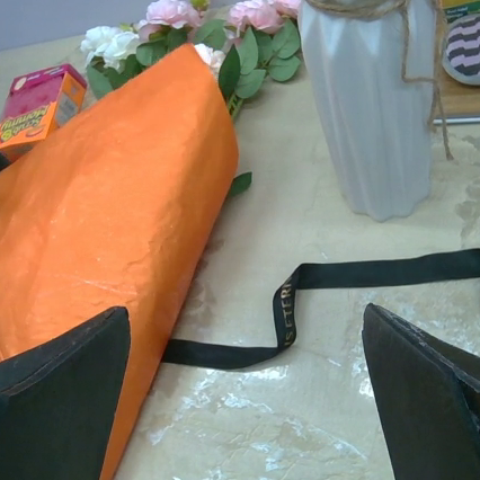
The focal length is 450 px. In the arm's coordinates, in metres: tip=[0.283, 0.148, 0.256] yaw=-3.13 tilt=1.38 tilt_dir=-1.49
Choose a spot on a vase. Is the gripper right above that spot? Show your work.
Vase: pixel (373, 113)
Going straight down, the gripper lands at: (355, 419)
Gap right in the image ≈ 0.052 m
Gap up in the image ≈ 0.161 m
Image right, in the arm's axes = (cos(yaw), sin(yaw)) = (cos(-3.13), sin(-3.13)) = (-1.000, -0.012)
Image up, in the arm's axes = (-sin(yaw), cos(yaw)) = (0.012, -1.000)
Move = gap right × image right + gap up × image up = 0.052 × (-1.000, -0.012) + 0.161 × (0.012, -1.000) = (-0.050, -0.162) m
New position = tip + move = (0.283, 0.148) + (-0.050, -0.162) = (0.233, -0.014) m
Length of the move = √((-0.050)² + (-0.162)²) = 0.170 m
Lined up (within 0.02 m)? 0.170 ≥ 0.02, so no
